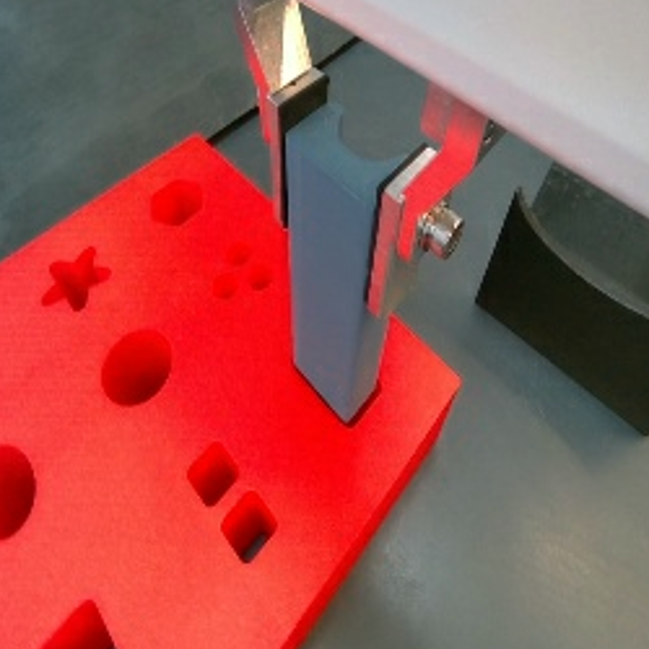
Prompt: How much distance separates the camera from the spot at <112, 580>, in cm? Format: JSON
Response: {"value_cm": 15.7}

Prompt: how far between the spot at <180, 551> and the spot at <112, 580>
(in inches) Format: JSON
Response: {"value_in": 1.0}

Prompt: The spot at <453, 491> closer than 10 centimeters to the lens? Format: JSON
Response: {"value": false}

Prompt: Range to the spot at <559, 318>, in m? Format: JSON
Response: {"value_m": 0.251}

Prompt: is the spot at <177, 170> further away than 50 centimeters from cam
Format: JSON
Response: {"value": false}

